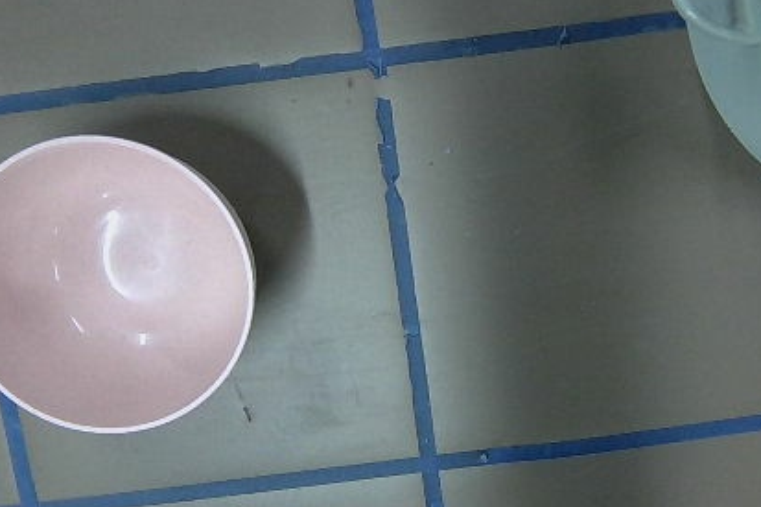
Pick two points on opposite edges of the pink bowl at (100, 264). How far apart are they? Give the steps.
Physical size ≈ 14.5 cm
Opposite edges: (100, 137), (100, 430)
Size in the image = 430 − 137 = 293 px
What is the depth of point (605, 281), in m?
0.489
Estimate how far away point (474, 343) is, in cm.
49.5
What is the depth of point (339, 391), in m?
0.499
